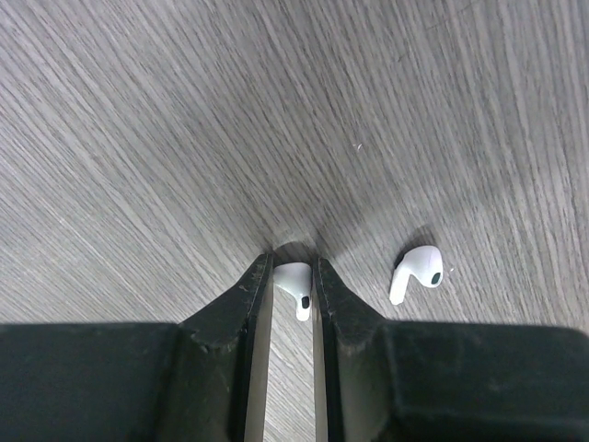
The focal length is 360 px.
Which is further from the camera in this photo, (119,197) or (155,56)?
(119,197)

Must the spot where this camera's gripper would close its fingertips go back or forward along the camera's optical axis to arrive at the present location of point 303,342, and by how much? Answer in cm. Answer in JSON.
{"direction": "forward", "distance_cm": 2.6}

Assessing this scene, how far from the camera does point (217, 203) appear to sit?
13.5cm

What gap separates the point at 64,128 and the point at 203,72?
5.3cm

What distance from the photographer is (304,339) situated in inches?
6.85

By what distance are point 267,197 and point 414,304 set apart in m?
0.084

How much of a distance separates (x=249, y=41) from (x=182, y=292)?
106mm

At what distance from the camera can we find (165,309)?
0.540ft

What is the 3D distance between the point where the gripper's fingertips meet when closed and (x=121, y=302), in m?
0.080

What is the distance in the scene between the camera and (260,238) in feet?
0.470

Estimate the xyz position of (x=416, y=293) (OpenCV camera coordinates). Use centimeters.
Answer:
(5.4, 3.1, 15.8)

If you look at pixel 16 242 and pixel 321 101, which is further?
pixel 16 242

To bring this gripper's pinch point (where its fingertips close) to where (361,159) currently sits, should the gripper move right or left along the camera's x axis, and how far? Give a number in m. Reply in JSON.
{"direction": "right", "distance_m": 0.026}

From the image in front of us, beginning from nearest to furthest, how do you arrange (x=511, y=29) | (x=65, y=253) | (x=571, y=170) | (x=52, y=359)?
(x=52, y=359) → (x=511, y=29) → (x=571, y=170) → (x=65, y=253)

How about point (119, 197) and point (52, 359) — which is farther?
point (119, 197)

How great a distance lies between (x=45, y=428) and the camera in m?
0.029

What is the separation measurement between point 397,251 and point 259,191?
0.200 ft

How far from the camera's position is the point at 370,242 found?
5.69 inches

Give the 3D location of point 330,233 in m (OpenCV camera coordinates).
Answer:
(0.014, 0.004, 0.142)

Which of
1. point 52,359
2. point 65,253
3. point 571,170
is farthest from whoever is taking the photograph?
point 65,253

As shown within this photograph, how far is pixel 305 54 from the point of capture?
0.109m

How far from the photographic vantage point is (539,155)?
12.5cm

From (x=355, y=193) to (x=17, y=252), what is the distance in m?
0.140

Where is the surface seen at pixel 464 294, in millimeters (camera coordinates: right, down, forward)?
(75, 32, 158)

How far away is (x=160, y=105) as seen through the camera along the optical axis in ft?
0.383

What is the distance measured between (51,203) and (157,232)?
4.0cm

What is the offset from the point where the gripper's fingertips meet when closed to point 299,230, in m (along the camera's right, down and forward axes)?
(0.004, -0.014, -0.008)
